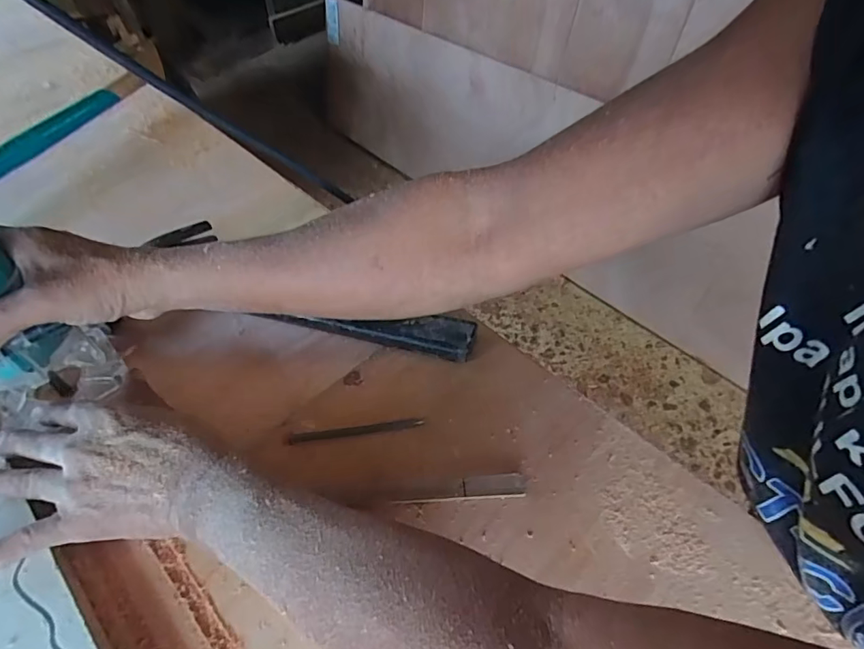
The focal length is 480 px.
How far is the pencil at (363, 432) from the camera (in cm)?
35.7
